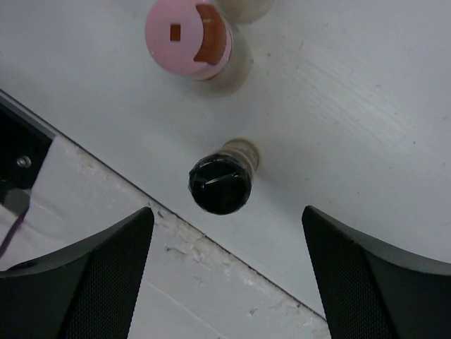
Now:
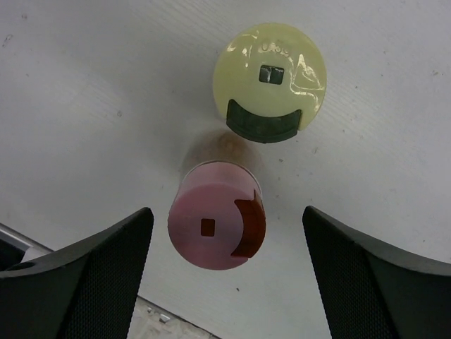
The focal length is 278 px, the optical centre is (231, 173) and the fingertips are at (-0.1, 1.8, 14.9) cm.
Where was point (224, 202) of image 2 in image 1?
[188, 8]
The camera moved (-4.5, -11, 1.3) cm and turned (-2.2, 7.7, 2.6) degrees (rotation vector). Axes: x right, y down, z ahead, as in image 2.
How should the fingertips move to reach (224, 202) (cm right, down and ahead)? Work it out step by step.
In image 1: (188, 8)
Lens distortion: small
Corrected for the turn = (188, 8) rotated by (2.2, -7.7, -2.6) degrees = (139, -9)
Parallax in y = -9 - 202 = -211 px
Pixels from centre = -9 - 173 = -182 px
Depth = (focal length × move down - pixels from centre × move ahead) / parallax = (278 × (-11) - (-182) × 1.3) / (-211) = (-3058 - (-236.6)) / (-211) = -2821.4 / (-211) = 13.4 cm
Right of the camera = (x - centre x) × depth / focal length = (224 - 231) × 13.4 / 278 = -0.3 cm
Down from the camera = (y - centre y) × depth / focal length = (202 - 173) × 13.4 / 278 = 1.4 cm
Offset = (right, down, depth) - fingertips = (-0.3, 1.4, 13.4) - (-0.1, 1.8, 14.9) = (-0.2, -0.4, -1.5) cm
Between the fingers? maybe
